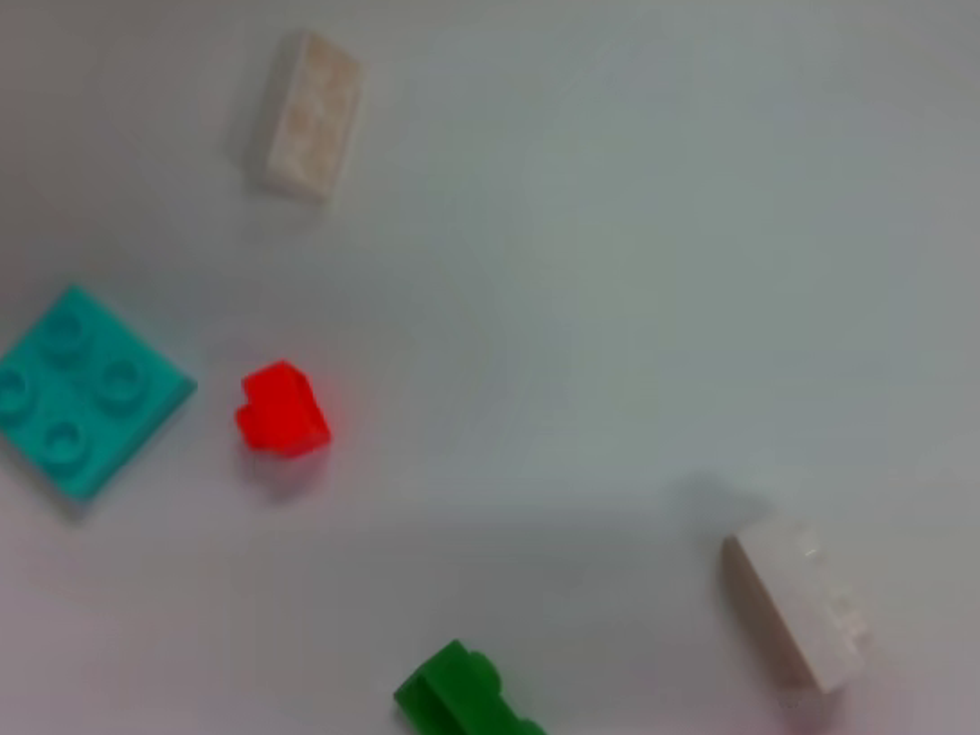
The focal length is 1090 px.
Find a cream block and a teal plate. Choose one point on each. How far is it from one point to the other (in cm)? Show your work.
Cream block: at (311, 117), depth ≈ 22.7 cm
Teal plate: at (80, 389), depth ≈ 21.8 cm
Difference in the image plane ≈ 7.1 cm
Depth difference = 22.7 − 21.8 = 0.9 cm
Straight-line distance = √(difference in the image plane² + depth difference²) = √(7.1² + 0.9²) = 7.2 cm
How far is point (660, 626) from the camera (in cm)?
21.2
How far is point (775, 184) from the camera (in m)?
0.229
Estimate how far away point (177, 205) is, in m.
0.235
